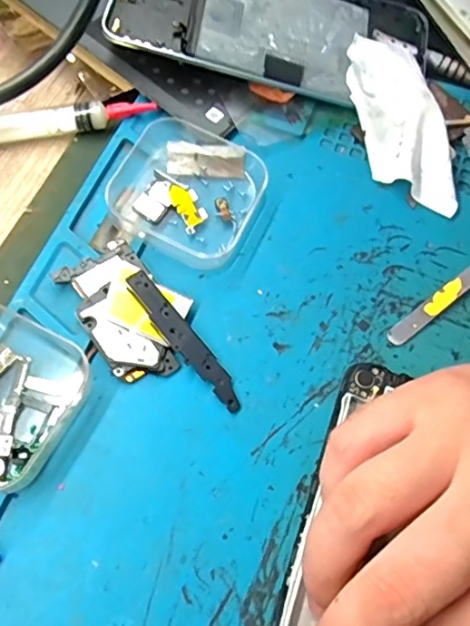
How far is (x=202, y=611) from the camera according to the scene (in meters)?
0.188

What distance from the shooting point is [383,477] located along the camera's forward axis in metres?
0.157

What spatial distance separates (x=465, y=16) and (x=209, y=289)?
0.213m

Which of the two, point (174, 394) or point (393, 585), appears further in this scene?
point (174, 394)

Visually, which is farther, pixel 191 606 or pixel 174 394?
pixel 174 394

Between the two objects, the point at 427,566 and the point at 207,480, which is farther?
the point at 207,480

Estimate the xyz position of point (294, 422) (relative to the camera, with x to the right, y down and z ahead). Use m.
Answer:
(0.024, 0.045, 0.220)

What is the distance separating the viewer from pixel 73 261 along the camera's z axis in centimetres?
24.3

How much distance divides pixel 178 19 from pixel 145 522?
0.243m

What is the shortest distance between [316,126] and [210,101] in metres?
0.057

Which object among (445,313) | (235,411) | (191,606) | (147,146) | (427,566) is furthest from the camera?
(147,146)

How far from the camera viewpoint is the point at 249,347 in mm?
234

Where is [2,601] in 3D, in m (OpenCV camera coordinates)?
(-0.082, 0.102, 0.185)

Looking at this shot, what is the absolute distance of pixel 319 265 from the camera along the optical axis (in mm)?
253

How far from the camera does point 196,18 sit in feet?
0.914

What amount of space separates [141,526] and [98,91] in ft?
0.704

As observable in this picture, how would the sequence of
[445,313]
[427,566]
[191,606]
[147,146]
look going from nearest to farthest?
[427,566] → [191,606] → [445,313] → [147,146]

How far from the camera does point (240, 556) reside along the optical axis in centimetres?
19.7

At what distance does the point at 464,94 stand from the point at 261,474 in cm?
23.3

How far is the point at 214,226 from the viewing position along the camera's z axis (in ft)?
0.840

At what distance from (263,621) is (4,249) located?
193mm

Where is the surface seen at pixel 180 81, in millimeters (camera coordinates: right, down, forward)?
(-29, -123, 290)

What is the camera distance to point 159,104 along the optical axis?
0.281 metres
